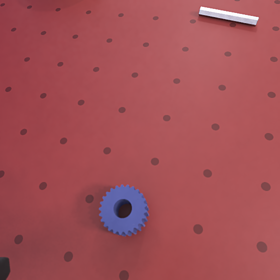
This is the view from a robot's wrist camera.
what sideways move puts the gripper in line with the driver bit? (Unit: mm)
Roughly 85 millimeters to the right for the driver bit.
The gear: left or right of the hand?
Left for the gear.
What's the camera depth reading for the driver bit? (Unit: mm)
Roughly 247 millimeters from the viewpoint.
